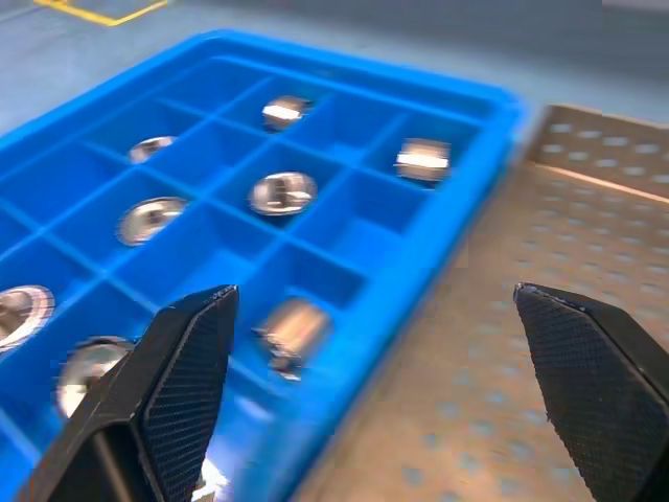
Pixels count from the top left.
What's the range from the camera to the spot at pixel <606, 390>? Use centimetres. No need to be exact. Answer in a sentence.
The distance from the camera to the spot at pixel <606, 390> is 7 centimetres.
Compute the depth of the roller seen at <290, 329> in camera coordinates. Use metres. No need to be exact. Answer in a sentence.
From the lens, the roller seen at <290, 329> is about 0.17 metres away.
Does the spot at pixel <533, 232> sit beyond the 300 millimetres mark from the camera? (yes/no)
no
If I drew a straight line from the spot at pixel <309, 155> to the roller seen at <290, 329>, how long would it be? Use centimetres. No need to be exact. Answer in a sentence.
The 3D distance between the spot at pixel <309, 155> and the roller seen at <290, 329> comes to 11 centimetres.
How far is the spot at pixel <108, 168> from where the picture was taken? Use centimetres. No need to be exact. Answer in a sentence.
The camera sees the spot at pixel <108, 168> at a depth of 25 centimetres.
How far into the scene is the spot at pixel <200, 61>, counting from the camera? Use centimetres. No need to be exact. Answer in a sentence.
The estimated depth of the spot at pixel <200, 61> from the camera is 30 centimetres.
